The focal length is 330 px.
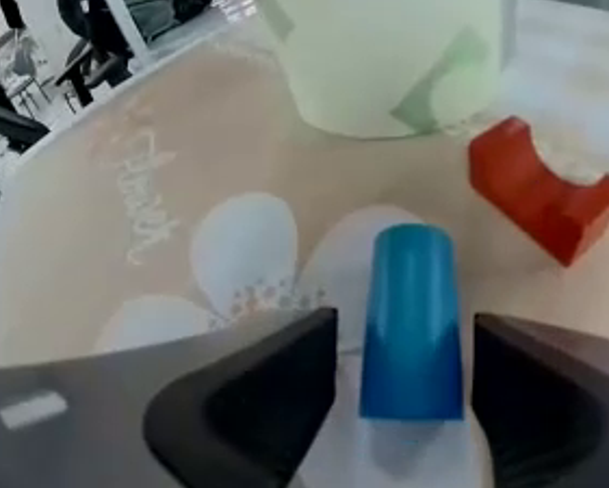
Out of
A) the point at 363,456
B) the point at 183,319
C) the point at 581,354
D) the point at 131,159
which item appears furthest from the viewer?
the point at 131,159

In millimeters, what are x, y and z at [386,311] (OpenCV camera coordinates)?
(25, 21, 102)

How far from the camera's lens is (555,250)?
103mm

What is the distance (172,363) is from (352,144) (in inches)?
6.08

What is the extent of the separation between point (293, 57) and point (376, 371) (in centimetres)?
15.9

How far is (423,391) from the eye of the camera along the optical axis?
89 mm

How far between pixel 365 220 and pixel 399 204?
0.060 feet

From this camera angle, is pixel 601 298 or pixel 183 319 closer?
pixel 601 298

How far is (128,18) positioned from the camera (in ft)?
2.08

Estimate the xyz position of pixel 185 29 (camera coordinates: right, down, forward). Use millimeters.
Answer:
(-506, -772, 1104)

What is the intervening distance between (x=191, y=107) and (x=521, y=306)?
30.7 cm

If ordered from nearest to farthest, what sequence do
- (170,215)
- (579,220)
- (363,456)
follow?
1. (579,220)
2. (363,456)
3. (170,215)

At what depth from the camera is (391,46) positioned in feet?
0.43

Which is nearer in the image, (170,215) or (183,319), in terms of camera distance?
(183,319)

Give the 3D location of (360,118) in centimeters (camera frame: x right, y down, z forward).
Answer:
(3.0, -7.1, 17.5)

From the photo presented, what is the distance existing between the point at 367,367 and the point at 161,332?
106 mm

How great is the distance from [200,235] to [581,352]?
18.1cm

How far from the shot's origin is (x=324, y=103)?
0.18 meters

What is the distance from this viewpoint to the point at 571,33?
173mm

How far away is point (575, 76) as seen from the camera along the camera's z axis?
14.9cm

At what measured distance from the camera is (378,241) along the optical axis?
0.12m

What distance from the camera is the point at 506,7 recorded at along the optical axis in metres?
0.12

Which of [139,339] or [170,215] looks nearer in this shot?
[139,339]
